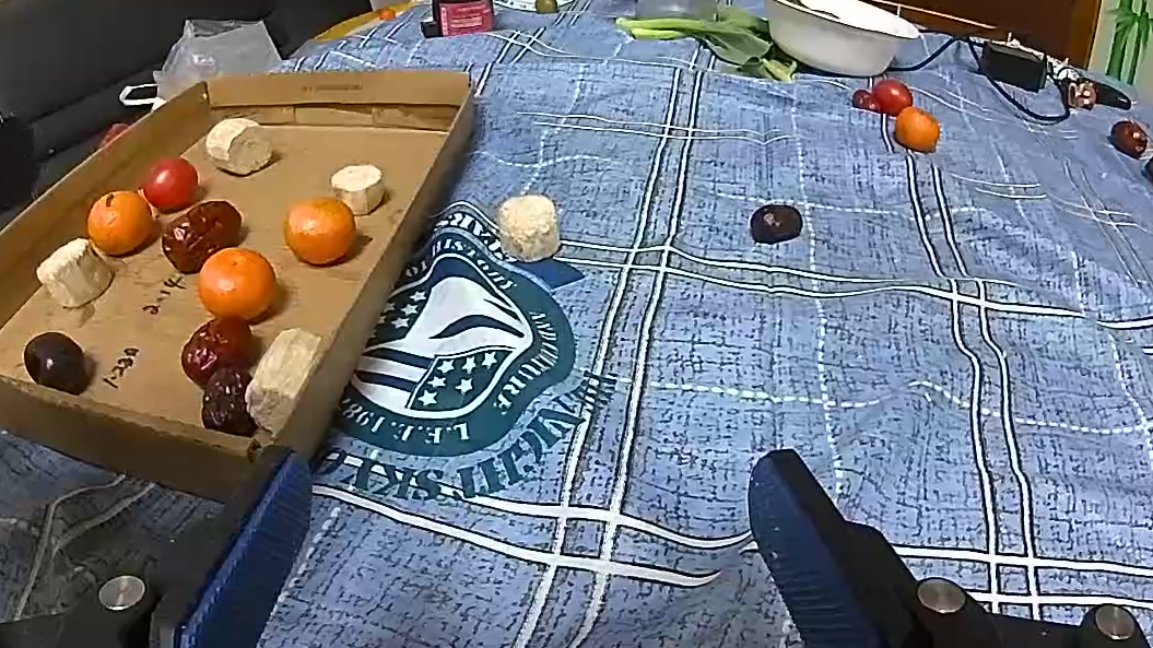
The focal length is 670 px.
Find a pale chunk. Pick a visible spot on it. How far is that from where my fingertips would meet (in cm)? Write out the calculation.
Where the fingertips would meet: pixel (532, 457), depth ~ 12.9 cm
Pale chunk: pixel (530, 227), depth ~ 29.9 cm
Forward = object depth - fingertip depth = 29.9 - 12.9 = 17.0 cm
Right of the fingertips ~ 0.1 cm
Down from the fingertips ~ -5.7 cm
Total distance = sqrt(forward**2 + right**2 + down**2) = sqrt(17.0**2 + 0.1**2 + (-5.7)**2) = 17.9 cm
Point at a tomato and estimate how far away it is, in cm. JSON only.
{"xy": [891, 96], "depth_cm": 43.5}
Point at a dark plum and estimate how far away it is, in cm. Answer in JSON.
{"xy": [776, 224], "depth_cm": 30.7}
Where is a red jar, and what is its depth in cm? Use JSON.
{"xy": [462, 8], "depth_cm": 58.2}
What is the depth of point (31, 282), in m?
0.281
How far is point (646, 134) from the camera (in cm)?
41.8
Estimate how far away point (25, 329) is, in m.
0.260
